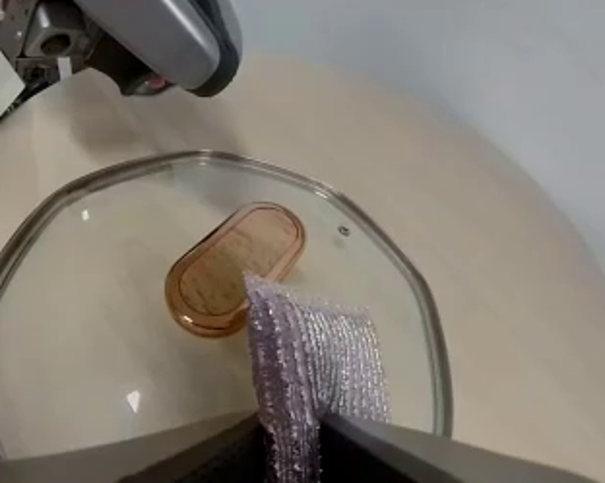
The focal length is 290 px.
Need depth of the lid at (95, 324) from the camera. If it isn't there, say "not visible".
0.148m
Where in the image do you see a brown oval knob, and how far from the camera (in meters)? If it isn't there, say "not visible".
(231, 270), 0.117m
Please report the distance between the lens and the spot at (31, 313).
0.137m
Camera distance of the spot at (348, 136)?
0.377m
